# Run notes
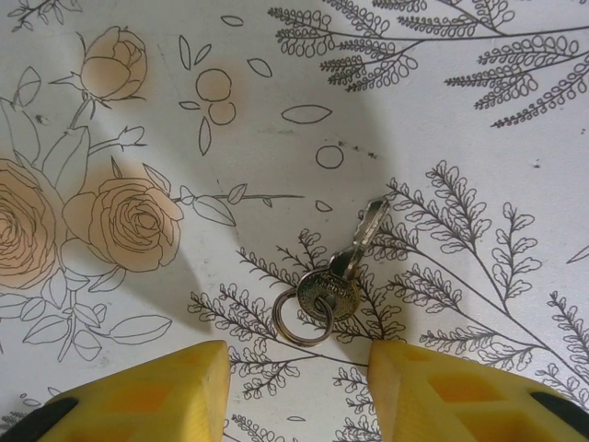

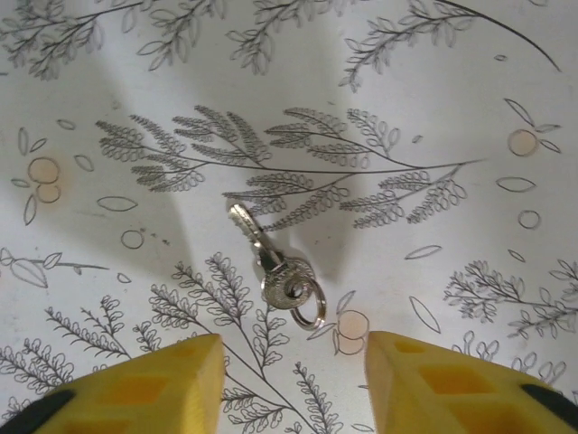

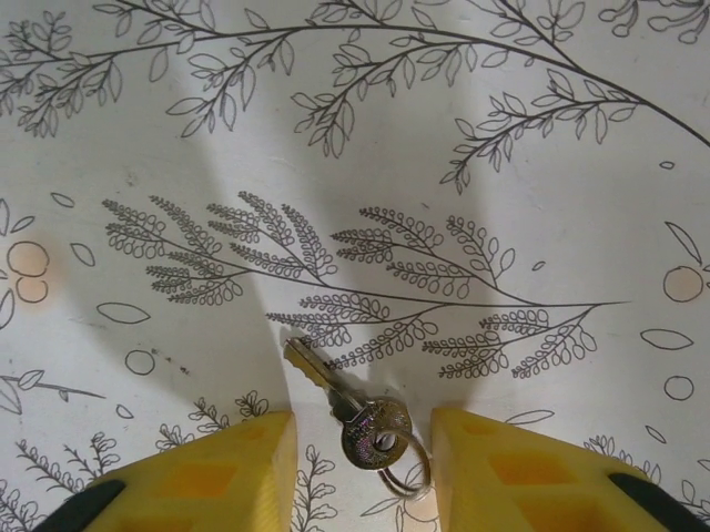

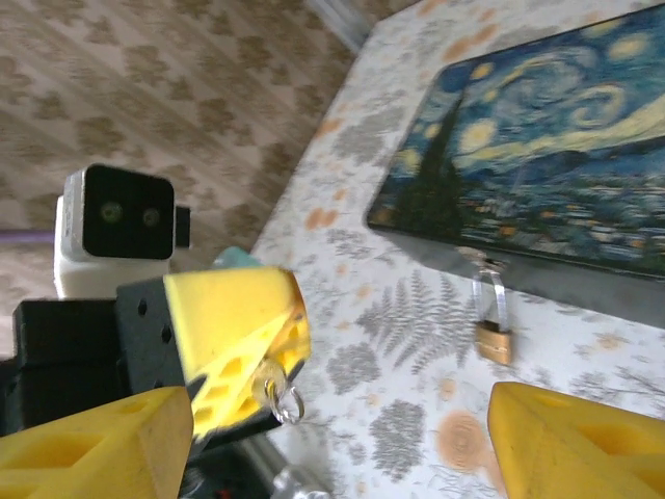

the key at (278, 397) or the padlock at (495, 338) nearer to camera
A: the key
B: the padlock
A
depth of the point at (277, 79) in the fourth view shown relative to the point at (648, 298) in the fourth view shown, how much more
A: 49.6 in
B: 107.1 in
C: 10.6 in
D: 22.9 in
D
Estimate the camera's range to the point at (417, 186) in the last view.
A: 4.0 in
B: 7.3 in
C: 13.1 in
C
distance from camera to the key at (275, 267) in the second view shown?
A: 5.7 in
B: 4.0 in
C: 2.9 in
B
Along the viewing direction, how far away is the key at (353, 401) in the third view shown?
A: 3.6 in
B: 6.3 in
A
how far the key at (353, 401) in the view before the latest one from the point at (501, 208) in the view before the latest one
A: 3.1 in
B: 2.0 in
B
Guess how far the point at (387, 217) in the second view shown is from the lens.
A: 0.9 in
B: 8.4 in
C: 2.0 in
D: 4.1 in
D
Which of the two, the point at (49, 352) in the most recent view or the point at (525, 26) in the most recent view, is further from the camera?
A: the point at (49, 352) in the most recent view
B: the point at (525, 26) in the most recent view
B
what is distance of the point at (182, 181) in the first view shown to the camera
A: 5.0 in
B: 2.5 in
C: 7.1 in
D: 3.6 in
D
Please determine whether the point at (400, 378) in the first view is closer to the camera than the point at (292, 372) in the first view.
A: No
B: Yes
B
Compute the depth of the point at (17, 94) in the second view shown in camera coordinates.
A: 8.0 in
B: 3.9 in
B
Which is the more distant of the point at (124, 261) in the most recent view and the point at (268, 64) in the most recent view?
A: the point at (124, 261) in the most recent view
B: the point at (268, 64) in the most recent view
B
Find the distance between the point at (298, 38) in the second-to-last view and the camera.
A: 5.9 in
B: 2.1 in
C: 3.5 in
C
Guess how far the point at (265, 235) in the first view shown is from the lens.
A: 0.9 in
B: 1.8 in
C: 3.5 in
C
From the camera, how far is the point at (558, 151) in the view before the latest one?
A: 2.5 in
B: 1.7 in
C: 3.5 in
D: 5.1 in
C
